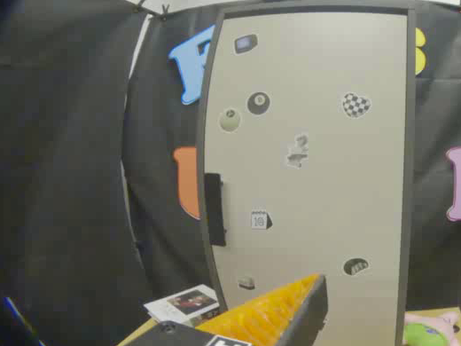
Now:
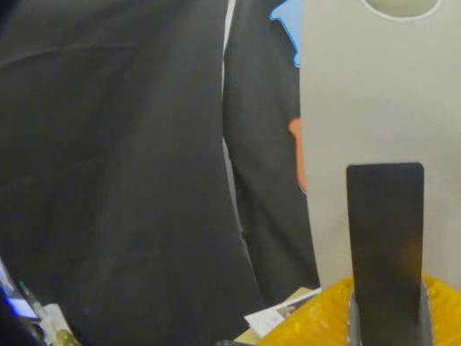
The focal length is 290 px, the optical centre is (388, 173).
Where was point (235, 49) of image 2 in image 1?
[137, 80]
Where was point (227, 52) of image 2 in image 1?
[131, 82]
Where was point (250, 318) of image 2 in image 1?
[148, 307]
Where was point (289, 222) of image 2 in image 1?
[170, 232]
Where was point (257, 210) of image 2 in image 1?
[145, 222]
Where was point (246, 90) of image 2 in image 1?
[141, 118]
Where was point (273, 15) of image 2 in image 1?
[171, 54]
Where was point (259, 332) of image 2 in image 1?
[154, 314]
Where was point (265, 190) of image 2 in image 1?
[151, 204]
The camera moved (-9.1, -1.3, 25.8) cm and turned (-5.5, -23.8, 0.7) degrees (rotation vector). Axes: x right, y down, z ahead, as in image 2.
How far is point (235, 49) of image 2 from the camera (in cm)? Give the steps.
Match in image 1: (137, 80)
Lens distortion: too large to triangulate
Estimated depth: about 87.2 cm
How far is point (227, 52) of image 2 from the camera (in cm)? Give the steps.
Match in image 1: (131, 82)
Lens distortion: too large to triangulate
Estimated depth: about 87.6 cm
